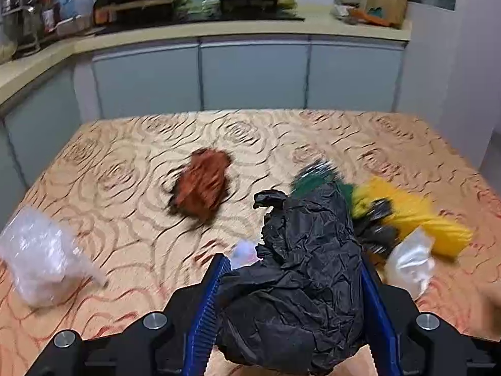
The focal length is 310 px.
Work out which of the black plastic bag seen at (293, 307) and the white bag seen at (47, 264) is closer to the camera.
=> The black plastic bag
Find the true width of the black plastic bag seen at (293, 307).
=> 1.8 inches
